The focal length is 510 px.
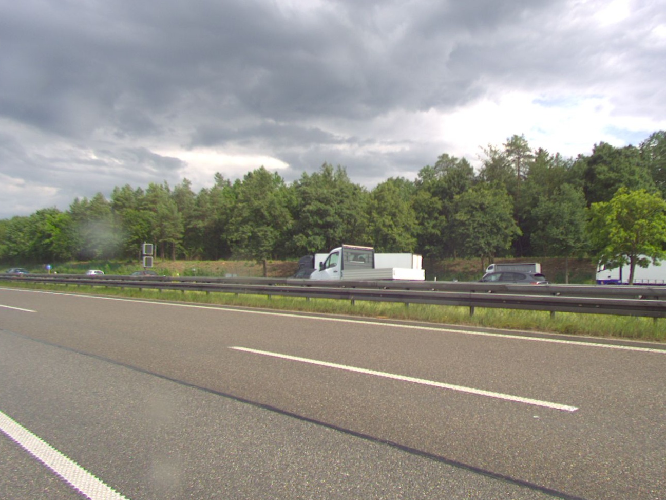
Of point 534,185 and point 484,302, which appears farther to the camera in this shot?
point 534,185

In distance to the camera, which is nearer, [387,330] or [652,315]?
[652,315]

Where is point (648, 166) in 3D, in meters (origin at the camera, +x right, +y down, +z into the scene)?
(43.32, -11.11, 66.82)

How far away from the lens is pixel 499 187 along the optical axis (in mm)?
66291

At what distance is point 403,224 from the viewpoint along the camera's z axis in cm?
6653

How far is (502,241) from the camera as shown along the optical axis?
60406 mm

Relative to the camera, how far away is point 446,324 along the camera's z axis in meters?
11.5

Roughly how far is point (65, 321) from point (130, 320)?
166 centimetres

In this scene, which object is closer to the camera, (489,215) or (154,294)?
(154,294)

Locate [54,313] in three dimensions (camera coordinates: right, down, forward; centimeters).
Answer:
(-882, 198, 1722)

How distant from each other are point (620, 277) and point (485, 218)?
1797 cm

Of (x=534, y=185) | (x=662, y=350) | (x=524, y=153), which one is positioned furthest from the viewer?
(x=524, y=153)

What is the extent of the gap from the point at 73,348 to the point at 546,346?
330 inches

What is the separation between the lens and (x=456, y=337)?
963 centimetres

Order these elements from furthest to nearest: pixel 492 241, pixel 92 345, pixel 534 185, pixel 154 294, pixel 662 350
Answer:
pixel 534 185, pixel 492 241, pixel 154 294, pixel 92 345, pixel 662 350

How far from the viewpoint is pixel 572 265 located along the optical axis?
210 ft

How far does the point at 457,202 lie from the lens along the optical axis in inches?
2479

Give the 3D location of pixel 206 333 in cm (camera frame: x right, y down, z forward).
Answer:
(-269, 175, 1127)

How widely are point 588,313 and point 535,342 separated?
1528mm

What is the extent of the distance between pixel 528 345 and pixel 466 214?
176 ft

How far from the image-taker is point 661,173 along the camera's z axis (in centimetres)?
6808

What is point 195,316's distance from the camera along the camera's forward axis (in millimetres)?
14916

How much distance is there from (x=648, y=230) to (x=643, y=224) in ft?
9.92
